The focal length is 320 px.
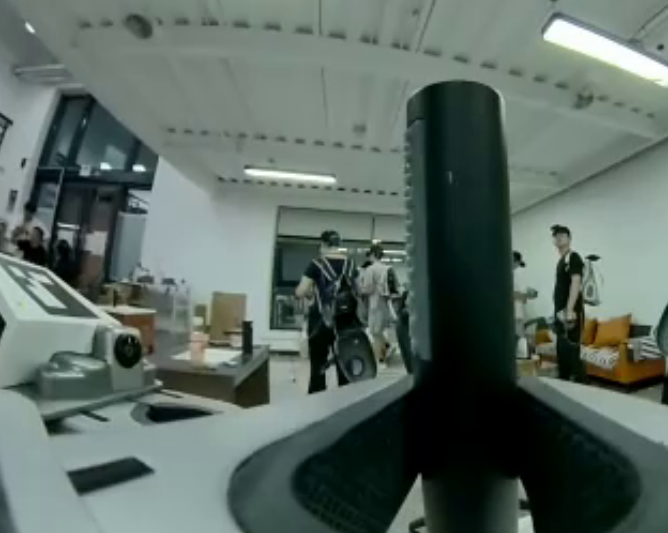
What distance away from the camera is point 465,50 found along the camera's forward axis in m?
1.969

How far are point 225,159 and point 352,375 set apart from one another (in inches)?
151.53

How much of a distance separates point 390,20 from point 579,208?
3.744 metres

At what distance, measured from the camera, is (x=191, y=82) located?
308.4cm

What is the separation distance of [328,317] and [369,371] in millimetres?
552

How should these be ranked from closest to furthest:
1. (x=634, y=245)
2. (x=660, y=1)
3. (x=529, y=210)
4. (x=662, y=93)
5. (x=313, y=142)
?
1. (x=660, y=1)
2. (x=662, y=93)
3. (x=634, y=245)
4. (x=313, y=142)
5. (x=529, y=210)

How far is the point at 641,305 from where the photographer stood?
2578mm

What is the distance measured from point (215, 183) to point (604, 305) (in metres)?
6.467

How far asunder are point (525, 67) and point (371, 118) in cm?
173.5

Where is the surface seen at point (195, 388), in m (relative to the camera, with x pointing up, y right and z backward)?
(-0.496, -0.586, -1.395)

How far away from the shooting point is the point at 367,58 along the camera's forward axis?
2137 mm

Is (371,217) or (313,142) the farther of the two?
(371,217)

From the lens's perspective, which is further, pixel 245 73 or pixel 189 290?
pixel 189 290

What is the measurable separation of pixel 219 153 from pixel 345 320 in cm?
343.5

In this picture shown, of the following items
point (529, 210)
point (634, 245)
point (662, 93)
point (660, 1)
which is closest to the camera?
point (660, 1)

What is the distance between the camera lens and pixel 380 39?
6.868 ft

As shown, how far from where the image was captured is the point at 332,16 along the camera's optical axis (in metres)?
1.952

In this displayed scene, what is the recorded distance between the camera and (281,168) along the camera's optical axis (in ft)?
15.480

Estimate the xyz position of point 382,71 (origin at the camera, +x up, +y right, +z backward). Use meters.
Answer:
(1.430, 0.266, -2.152)

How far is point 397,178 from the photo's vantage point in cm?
476.9

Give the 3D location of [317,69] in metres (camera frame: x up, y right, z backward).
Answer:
(1.673, -0.244, -2.615)

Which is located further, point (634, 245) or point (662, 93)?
point (634, 245)

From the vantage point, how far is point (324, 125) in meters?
3.617
